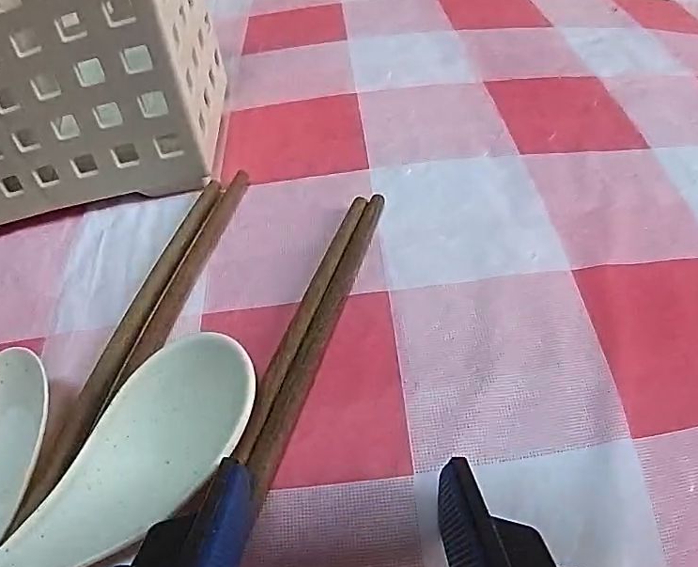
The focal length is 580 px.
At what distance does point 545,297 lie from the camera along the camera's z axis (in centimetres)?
16.4

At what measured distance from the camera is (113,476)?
126mm

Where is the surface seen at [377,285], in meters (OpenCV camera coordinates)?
(0.008, 0.001, 0.174)

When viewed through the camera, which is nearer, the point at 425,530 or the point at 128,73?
the point at 425,530

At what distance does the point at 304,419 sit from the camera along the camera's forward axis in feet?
0.48

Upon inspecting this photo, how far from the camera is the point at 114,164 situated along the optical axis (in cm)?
19.9

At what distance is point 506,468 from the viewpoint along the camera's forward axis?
131 mm

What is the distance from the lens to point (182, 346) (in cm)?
14.1

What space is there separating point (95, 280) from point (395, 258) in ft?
0.34

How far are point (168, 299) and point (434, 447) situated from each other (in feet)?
0.31

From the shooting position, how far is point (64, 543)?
11.5 cm

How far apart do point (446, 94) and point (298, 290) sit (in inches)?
4.79

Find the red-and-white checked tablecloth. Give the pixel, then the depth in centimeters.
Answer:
(667,239), 17.4 centimeters

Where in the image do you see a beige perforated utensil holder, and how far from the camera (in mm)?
[10, 60], 159 mm

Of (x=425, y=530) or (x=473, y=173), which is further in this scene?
(x=473, y=173)

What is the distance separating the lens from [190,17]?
0.20m

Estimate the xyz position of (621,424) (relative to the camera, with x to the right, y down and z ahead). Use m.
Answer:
(0.071, 0.035, 0.135)

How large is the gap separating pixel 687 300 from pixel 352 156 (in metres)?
0.13
